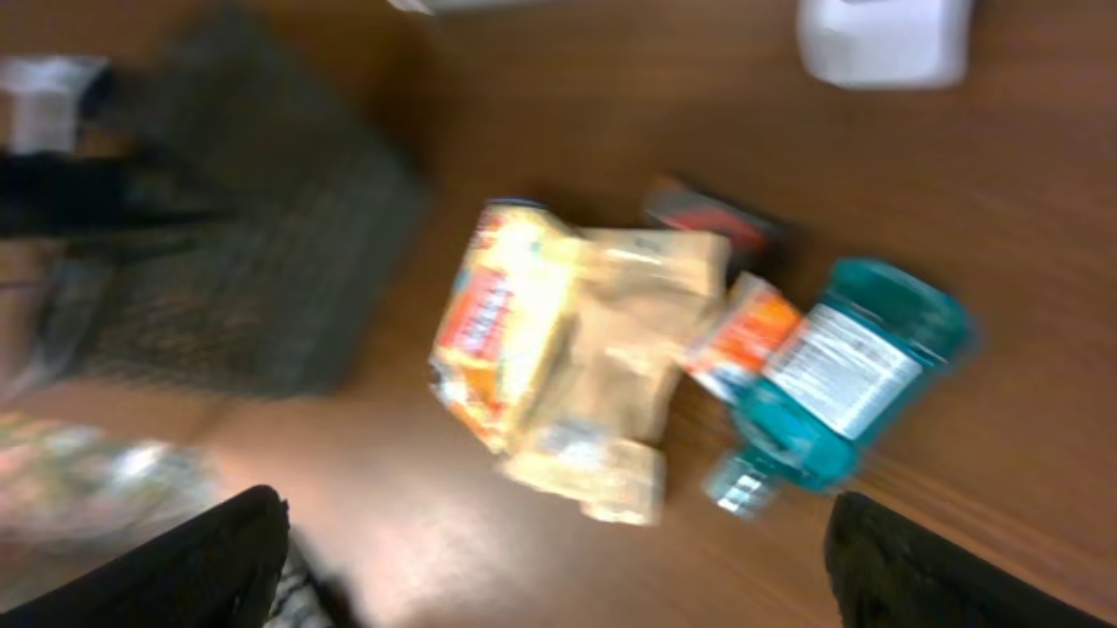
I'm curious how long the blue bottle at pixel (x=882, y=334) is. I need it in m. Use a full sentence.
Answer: At its longest, the blue bottle at pixel (x=882, y=334) measures roughly 0.177 meters.
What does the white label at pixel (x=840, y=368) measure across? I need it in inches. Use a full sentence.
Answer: Edge to edge, the white label at pixel (x=840, y=368) spans 2.4 inches.
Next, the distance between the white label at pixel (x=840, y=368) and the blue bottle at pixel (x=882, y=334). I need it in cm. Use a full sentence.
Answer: Taking depth into account, the white label at pixel (x=840, y=368) and the blue bottle at pixel (x=882, y=334) are 3.0 centimeters apart.
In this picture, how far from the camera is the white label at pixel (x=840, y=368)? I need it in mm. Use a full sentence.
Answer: Seen from the camera, the white label at pixel (x=840, y=368) lies at a depth of 327 millimeters.
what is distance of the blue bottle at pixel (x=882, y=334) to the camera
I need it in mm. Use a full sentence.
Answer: From the viewpoint of this photo, the blue bottle at pixel (x=882, y=334) is 320 millimeters away.
